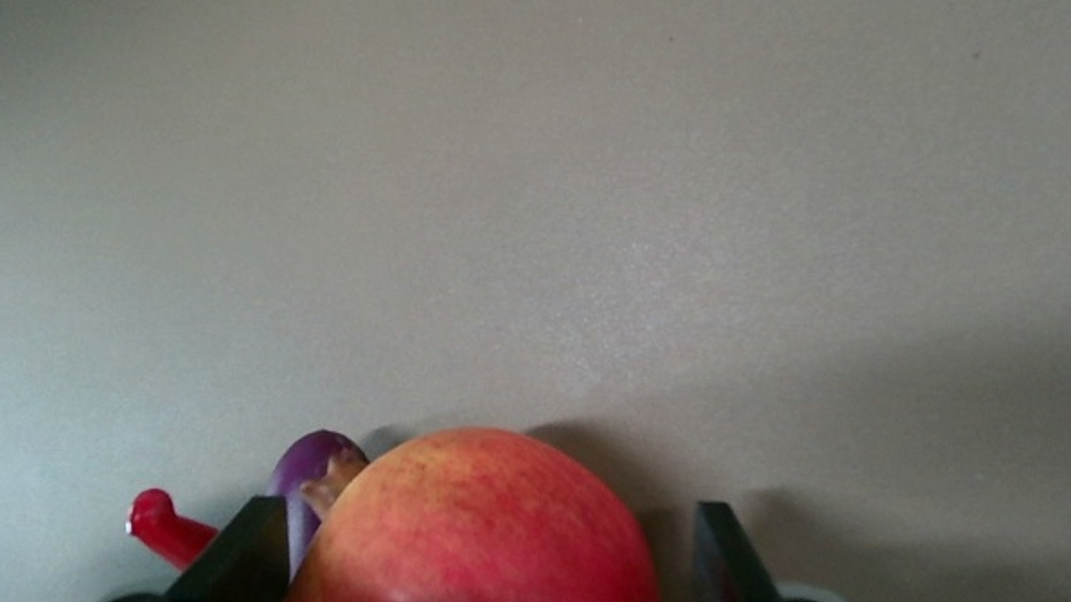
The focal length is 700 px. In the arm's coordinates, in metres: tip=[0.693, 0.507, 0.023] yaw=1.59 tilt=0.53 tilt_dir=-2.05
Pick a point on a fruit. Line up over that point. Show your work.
Fruit: pixel (477, 566)
Going straight down, the gripper lands at: (497, 516)
Gap right in the image ≈ 0.019 m (as if seen from straight overhead; perspective puts the point's pixel left of the landing spot)
Gap up in the image ≈ 0.001 m
Image right, in the arm's axes = (cos(yaw), sin(yaw)) = (cos(1.59), sin(1.59)) = (-0.019, 1.000)
Image up, in the arm's axes = (-sin(yaw), cos(yaw)) = (-1.000, -0.019)
Move = gap right · image right + gap up · image up = 0.019 · (-0.019, 1.000) + 0.001 · (-1.000, -0.019) = (-0.001, 0.019) m
Goal = tip + move = (0.693, 0.507) + (-0.001, 0.019) = (0.692, 0.526) m
Length of the move = √((-0.001)² + 0.019²) = 0.019 m
Lined up to begin with (within 0.02 m)? 0.019 < 0.02, so yes
